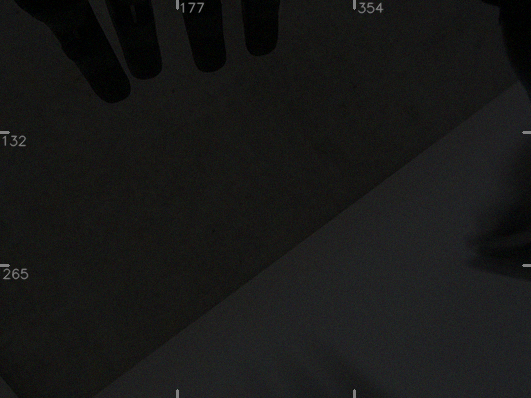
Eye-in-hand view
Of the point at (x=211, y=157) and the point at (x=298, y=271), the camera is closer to the point at (x=298, y=271).
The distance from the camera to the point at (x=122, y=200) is 61.3 cm.
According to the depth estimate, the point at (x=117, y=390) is 55.6 cm from the camera.
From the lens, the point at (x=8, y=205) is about 57.6 cm away.
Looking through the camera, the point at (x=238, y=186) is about 65.6 cm away.
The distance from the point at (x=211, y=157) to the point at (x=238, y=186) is 6.4 cm.
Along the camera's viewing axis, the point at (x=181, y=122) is 63.6 cm out.
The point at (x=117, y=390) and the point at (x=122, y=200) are 27.2 cm apart.
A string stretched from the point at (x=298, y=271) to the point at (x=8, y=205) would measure 42.2 cm.
